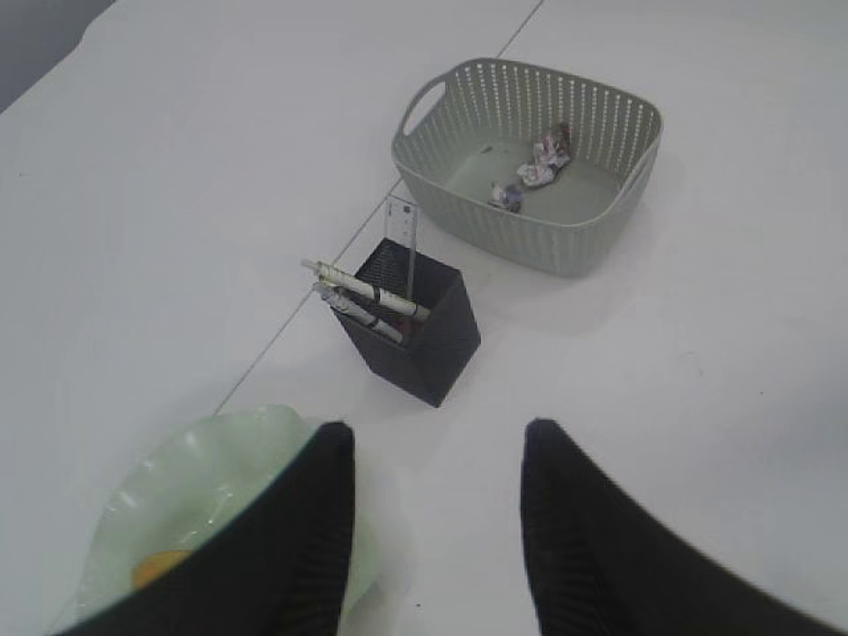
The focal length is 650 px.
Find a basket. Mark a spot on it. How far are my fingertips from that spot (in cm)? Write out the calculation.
Where the fingertips would meet: pixel (437, 467), depth ≈ 12.0 cm
Basket: pixel (498, 105), depth ≈ 63.8 cm
Ahead = object depth - fingertip depth = 63.8 - 12.0 = 51.8 cm
Right of the fingertips ≈ 7.0 cm
Down from the fingertips ≈ -21.8 cm
Distance = √(ahead² + right² + down²) = √(51.8² + 7.0² + (-21.8)²) = 56.6 cm
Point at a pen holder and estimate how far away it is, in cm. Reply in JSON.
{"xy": [425, 365], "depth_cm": 48.0}
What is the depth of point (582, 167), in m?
0.627
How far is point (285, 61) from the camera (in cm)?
81.4
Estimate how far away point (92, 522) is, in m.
0.542
